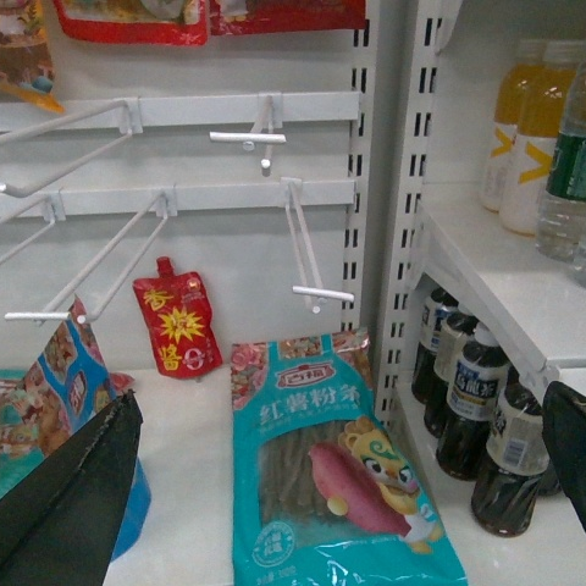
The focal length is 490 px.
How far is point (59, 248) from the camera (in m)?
0.61
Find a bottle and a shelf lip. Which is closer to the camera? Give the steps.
Bottle: at (529, 66), depth ≈ 49.4 cm
Shelf lip: at (549, 324), depth ≈ 36.5 cm
Depths: 36.5 < 49.4
Answer: shelf lip
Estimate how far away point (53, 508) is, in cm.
6.8
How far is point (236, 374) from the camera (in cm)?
68.0
